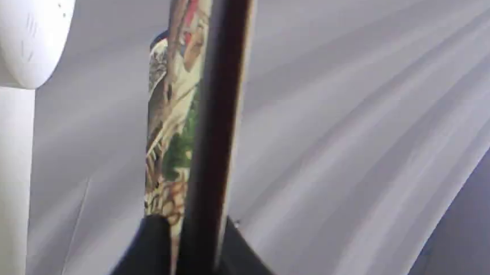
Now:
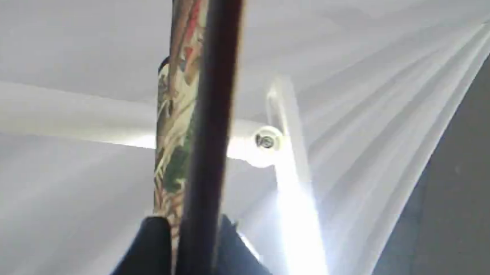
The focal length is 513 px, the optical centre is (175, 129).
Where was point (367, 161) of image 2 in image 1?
[467, 86]
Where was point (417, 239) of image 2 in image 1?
hidden
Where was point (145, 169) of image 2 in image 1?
hidden
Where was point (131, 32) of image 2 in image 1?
out of view
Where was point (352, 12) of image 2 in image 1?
out of view
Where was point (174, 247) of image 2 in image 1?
on the gripper
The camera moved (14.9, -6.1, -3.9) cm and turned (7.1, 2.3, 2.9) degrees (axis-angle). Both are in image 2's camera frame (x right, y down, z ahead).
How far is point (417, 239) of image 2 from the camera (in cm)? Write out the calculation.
In image 1: hidden, so can't triangulate
Estimated depth ≈ 390.5 cm
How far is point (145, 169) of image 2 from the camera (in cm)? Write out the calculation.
In image 1: hidden, so can't triangulate
Estimated depth ≈ 124.7 cm
